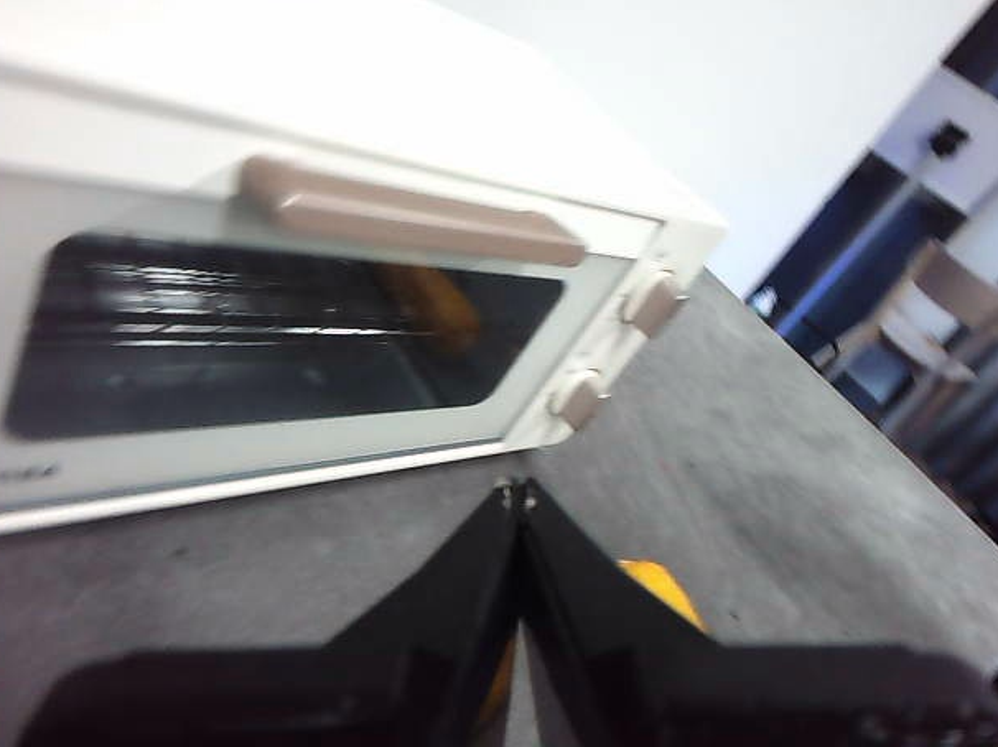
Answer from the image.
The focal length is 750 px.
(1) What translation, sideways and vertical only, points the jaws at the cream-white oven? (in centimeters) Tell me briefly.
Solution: 2.5 centimetres to the left and 1.8 centimetres up, roughly.
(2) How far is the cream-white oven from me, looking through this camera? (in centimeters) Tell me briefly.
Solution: The cream-white oven sits about 24.8 centimetres away.
